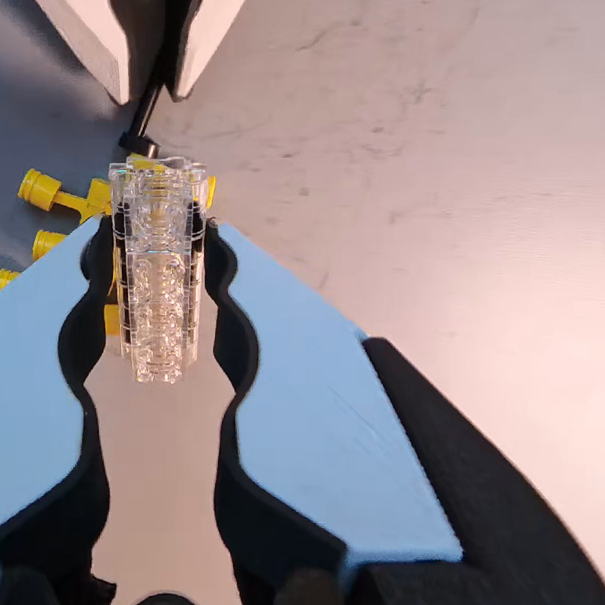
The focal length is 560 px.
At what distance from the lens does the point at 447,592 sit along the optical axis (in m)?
0.066

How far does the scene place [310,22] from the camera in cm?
15.3

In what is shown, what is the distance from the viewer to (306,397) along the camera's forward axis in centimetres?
8.7

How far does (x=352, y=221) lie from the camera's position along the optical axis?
0.176 metres

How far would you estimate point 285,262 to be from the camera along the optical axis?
176 millimetres

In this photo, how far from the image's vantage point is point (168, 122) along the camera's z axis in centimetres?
15.4

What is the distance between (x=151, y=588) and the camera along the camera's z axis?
21.4 centimetres

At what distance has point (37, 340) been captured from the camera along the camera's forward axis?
0.283 ft
